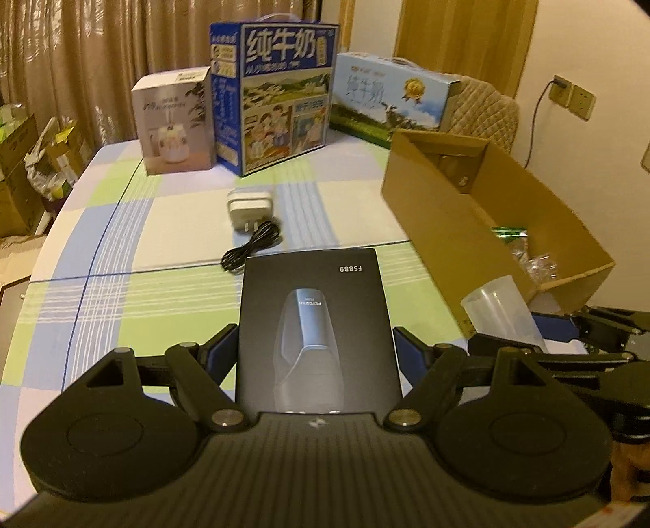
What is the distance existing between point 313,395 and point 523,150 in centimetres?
108.3

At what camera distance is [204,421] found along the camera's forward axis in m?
0.058

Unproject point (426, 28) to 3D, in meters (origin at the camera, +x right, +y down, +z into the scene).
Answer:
(0.287, -0.603, 0.593)

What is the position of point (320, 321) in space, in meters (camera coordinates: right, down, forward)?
(0.002, 0.031, 0.146)

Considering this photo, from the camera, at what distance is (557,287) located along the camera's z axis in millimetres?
224

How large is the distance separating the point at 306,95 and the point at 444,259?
390 millimetres

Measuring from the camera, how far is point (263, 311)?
153 mm

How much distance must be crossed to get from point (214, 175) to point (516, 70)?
0.996 metres

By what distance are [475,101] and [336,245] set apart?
0.700 m

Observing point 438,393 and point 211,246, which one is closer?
point 438,393

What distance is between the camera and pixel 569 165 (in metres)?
0.651

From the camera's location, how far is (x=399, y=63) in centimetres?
58.3

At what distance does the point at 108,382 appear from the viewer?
0.071 m

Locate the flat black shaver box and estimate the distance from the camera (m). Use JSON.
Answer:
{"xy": [315, 321], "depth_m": 0.146}

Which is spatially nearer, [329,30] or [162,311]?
[162,311]

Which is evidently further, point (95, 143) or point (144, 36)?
point (95, 143)

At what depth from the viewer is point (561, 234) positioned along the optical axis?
0.355 m

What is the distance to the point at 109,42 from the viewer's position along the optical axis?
36.32 inches
